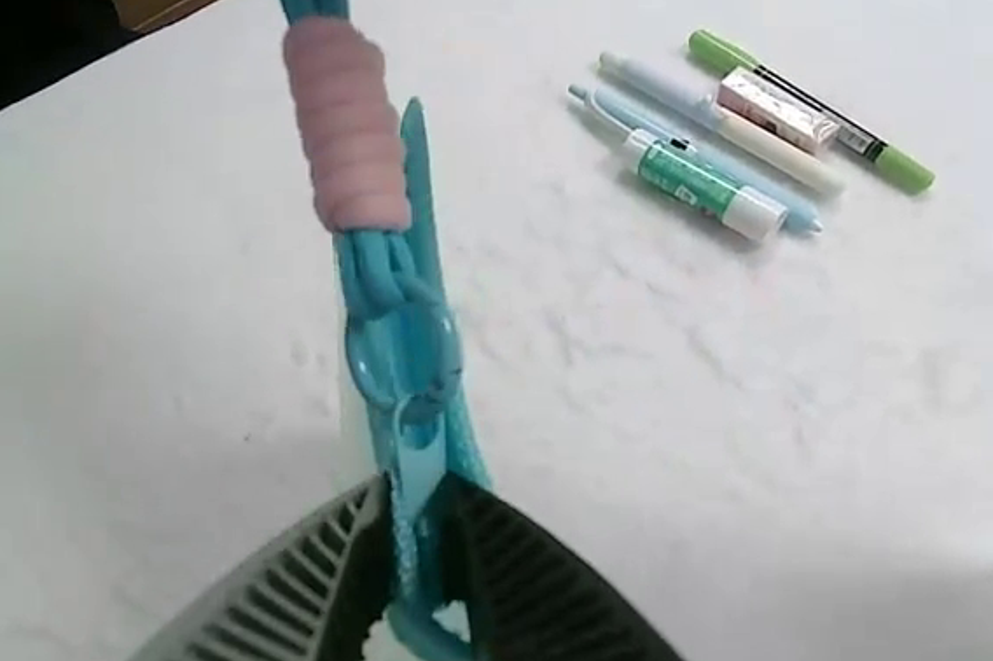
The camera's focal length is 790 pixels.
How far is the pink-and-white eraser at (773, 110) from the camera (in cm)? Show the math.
Physical size: about 4.8 cm
Edges: (723, 81), (827, 141)
Size in the image = sqrt((827 - 723)^2 + (141 - 81)^2) = 120 px
Distance = focal length * physical size / size in the image = 790 * 4.8 / 120 = 31.6 cm
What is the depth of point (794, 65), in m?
0.331
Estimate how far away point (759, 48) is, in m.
0.334
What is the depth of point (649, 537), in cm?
28.1
